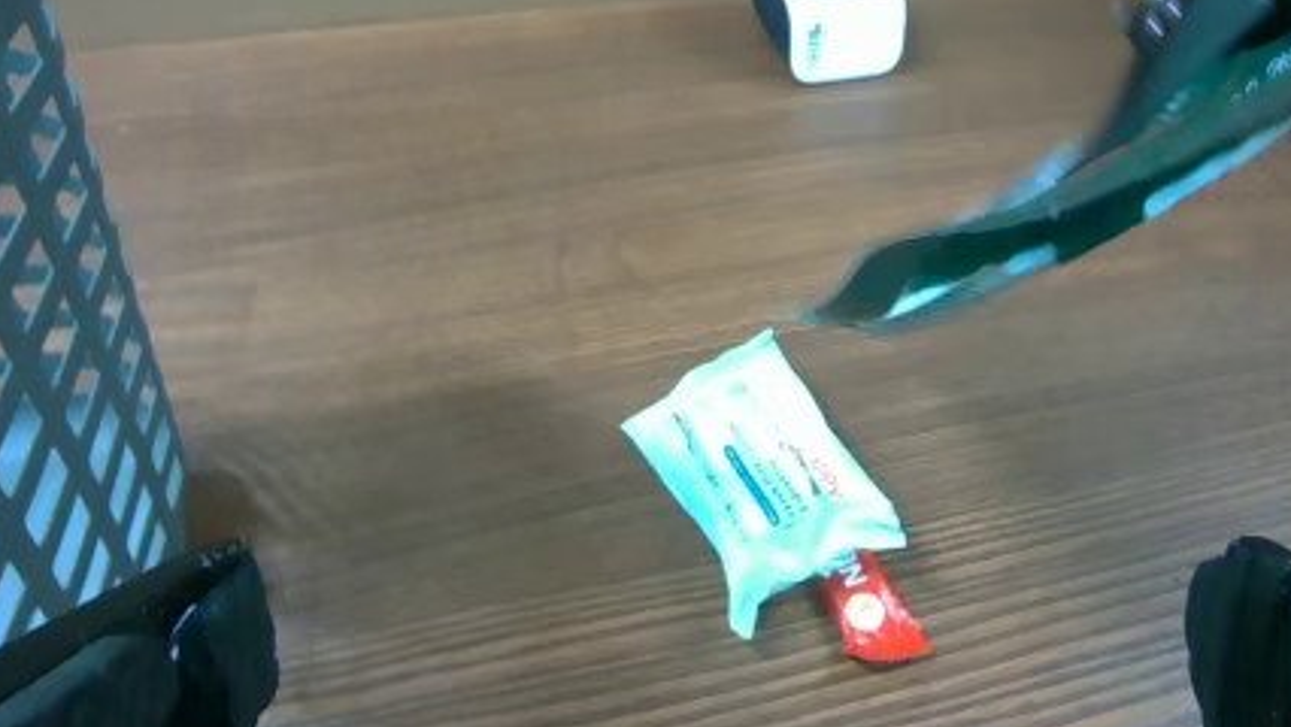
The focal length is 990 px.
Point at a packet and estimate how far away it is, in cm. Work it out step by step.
Pixel: (747, 452)
Edges: (695, 520), (835, 435)
Apparent size = √((835 - 695)² + (520 - 435)²) = 164 px
Actual size ≈ 6.8 cm
Depth = focal length · actual size / apparent size = 990 · 6.8 / 164 = 41.0 cm
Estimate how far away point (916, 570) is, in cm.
41.9
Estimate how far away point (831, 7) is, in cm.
67.5
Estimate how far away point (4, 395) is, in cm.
24.4
